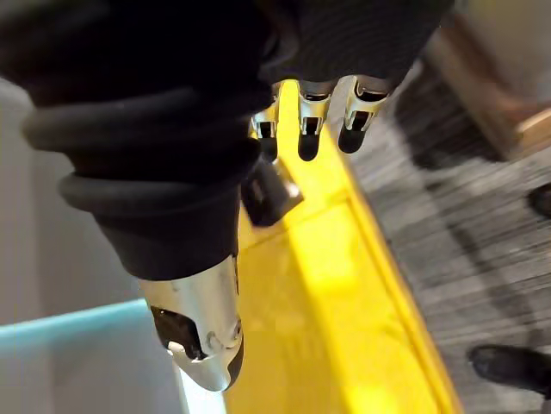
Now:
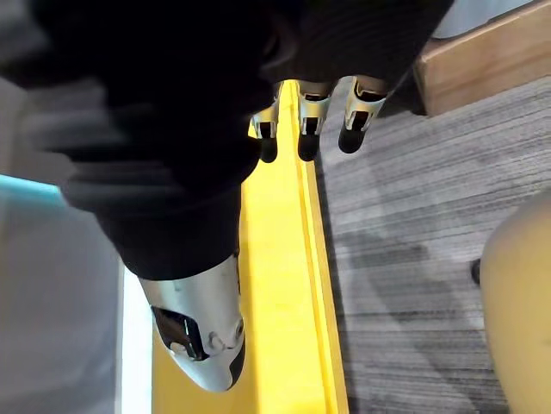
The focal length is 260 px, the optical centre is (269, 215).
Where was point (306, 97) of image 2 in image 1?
on the gripper
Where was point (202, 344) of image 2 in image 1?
on the gripper
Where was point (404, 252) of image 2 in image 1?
[522, 328]
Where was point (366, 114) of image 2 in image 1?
on the gripper
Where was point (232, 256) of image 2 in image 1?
on the gripper
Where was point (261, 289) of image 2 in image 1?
out of view
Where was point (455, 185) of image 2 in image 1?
out of view
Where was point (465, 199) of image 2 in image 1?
out of view
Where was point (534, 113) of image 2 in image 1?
out of view
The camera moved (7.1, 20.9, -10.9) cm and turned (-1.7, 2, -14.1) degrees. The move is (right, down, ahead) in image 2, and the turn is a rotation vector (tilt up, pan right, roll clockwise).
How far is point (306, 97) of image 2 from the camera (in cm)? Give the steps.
In image 1: it moves with the camera, so can't triangulate
Estimated depth: about 13.8 cm
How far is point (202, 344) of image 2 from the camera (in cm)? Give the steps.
In image 1: it moves with the camera, so can't triangulate
Estimated depth: about 7.3 cm
